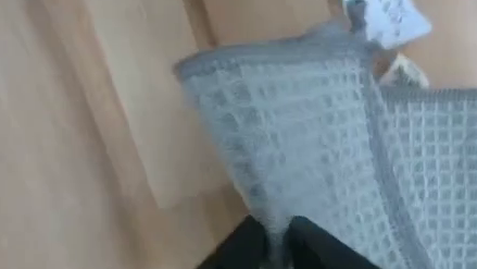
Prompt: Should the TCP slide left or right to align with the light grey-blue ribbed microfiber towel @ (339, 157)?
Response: Confirmed: right.

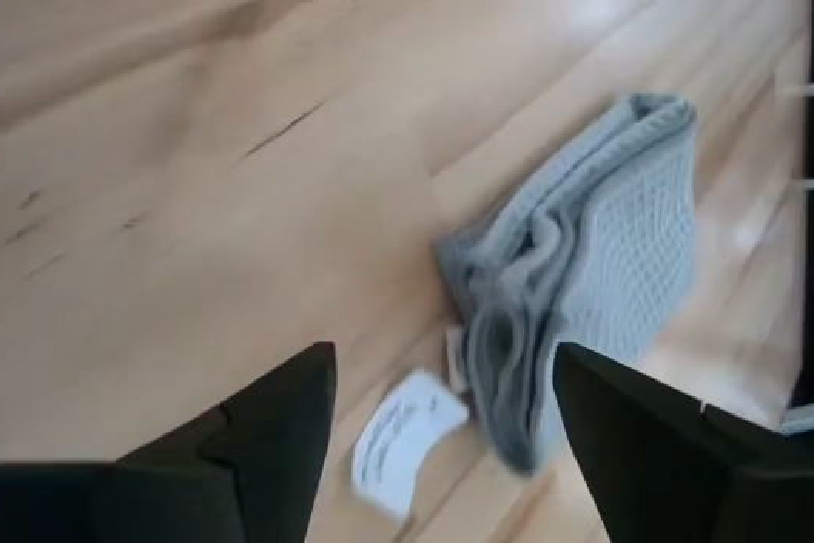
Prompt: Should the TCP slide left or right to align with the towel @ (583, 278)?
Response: Confirmed: right.

